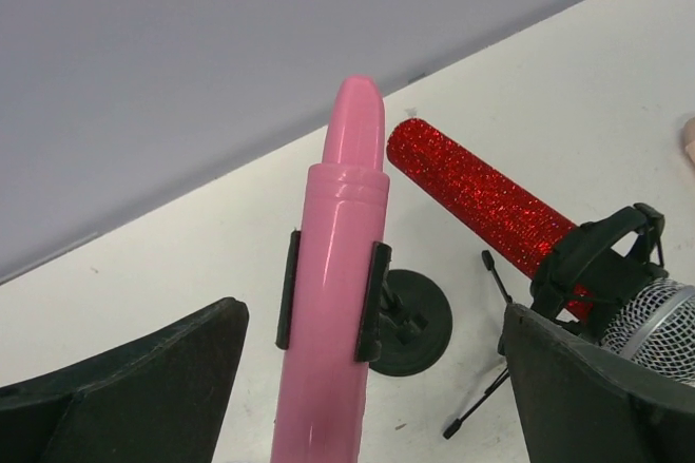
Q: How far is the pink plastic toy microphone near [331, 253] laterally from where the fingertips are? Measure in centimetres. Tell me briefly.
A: Should be 1.5 cm left.
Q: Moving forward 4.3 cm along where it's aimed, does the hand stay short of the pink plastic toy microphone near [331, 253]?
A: nope
